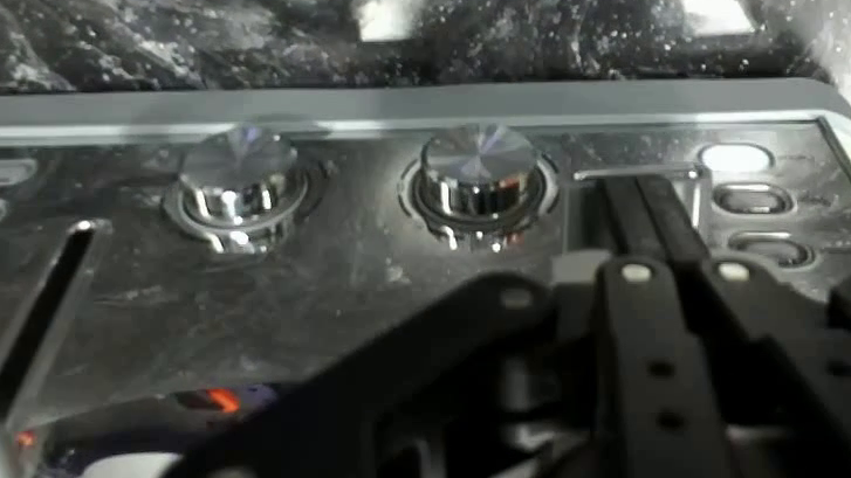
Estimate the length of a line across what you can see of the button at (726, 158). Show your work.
Real size ≈ 1.7 cm
Edge pixels: (700, 158), (773, 158)
Size in pixels = 773 − 700 = 73 px
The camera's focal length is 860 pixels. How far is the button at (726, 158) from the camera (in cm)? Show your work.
Distance = focal length × real size ÷ size in pixels = 860 × 1.7 ÷ 73 = 20.0 cm
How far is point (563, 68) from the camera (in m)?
0.253
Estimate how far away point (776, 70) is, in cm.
25.4
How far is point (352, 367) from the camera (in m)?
0.105
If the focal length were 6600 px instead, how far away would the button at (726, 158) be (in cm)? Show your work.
Distance = focal length × real size ÷ size in pixels = 6600 × 1.7 ÷ 73 = 153.7 cm
